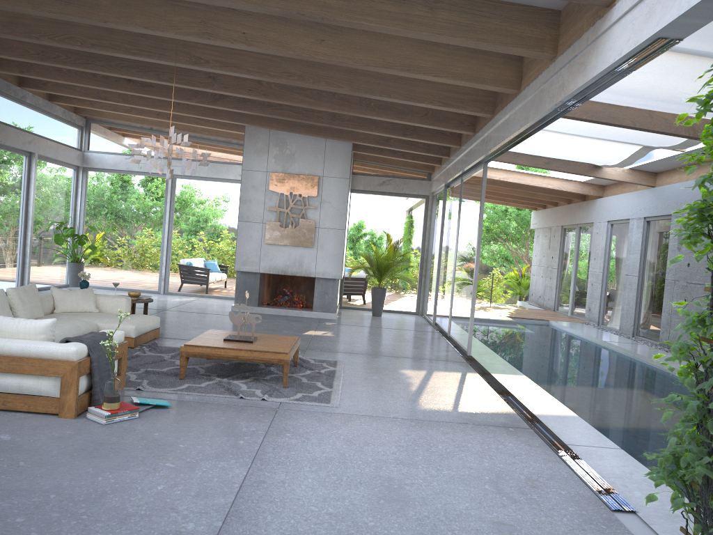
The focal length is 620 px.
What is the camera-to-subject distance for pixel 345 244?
12.9 meters

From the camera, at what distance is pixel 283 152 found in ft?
38.2

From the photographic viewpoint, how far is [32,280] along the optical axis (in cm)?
1221

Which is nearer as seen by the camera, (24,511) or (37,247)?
(24,511)

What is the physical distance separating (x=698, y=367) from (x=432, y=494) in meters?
1.65

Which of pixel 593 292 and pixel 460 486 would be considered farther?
pixel 593 292

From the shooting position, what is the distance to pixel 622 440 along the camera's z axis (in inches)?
209

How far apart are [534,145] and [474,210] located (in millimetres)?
2664

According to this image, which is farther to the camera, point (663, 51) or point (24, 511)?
point (663, 51)

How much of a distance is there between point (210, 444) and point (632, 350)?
8.76m

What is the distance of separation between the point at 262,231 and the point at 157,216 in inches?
135

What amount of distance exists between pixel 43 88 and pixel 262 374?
7.77 meters

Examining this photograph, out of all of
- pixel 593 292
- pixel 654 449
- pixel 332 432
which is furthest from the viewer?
pixel 593 292

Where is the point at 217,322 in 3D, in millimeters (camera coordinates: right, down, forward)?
(-2248, 896, 9992)

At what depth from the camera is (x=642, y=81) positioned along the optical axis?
675cm

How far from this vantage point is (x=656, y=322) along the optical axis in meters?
11.9

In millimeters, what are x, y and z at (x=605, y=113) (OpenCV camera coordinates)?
(3318, -2056, 8230)

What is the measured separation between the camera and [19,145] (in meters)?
11.1

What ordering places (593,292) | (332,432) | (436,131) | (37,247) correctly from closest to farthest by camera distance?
1. (332,432)
2. (436,131)
3. (37,247)
4. (593,292)

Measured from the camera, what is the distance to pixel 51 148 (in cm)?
1230

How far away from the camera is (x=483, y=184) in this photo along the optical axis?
864 cm

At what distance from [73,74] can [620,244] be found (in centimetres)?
1146

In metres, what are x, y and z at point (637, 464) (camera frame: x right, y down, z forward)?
(2.04, 1.43, 4.49)
